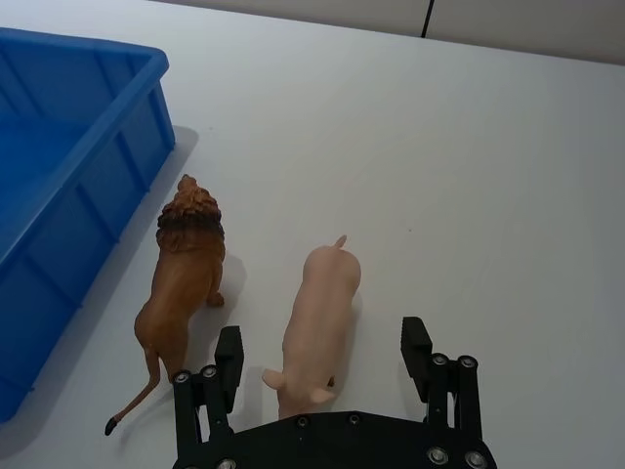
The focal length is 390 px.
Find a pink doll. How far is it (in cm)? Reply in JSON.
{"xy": [324, 294], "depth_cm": 18.0}
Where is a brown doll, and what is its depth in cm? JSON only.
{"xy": [185, 283], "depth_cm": 17.9}
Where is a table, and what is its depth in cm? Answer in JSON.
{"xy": [487, 148], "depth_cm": 32.5}
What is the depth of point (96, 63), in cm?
27.3
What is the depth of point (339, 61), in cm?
40.4
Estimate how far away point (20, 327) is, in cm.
17.8
